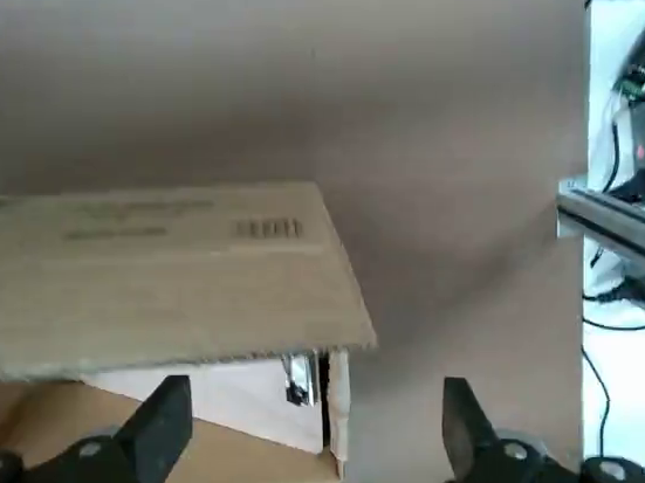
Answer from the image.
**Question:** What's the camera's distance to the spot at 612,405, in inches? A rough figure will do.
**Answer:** 27 in

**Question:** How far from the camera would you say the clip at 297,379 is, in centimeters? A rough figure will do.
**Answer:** 42 cm

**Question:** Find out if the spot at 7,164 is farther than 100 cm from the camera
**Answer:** No

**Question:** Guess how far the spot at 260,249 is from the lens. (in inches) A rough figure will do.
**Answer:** 13 in

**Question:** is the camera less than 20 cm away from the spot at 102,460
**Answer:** Yes

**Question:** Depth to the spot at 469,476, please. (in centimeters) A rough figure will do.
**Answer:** 9 cm

